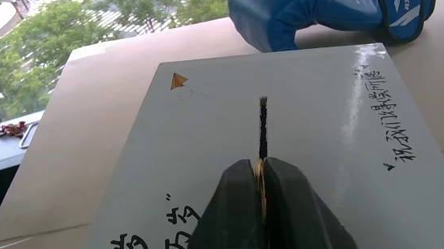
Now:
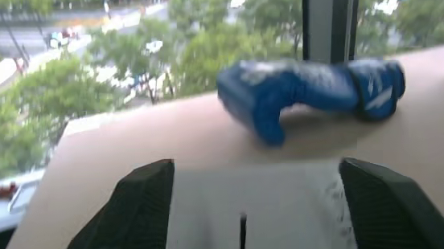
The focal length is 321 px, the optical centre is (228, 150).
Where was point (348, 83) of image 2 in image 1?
out of view
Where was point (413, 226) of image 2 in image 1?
on the gripper
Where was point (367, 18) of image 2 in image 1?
out of view
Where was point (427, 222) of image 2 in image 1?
on the gripper
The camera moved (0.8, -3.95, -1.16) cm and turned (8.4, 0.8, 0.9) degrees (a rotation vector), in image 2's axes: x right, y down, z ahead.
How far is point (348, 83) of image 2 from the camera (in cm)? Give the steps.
Match in image 1: out of view, so can't triangulate
Depth by eye ~ 39.7 cm
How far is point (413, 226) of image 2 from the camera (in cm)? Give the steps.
Match in image 1: it moves with the camera, so can't triangulate
Depth by eye ~ 6.5 cm
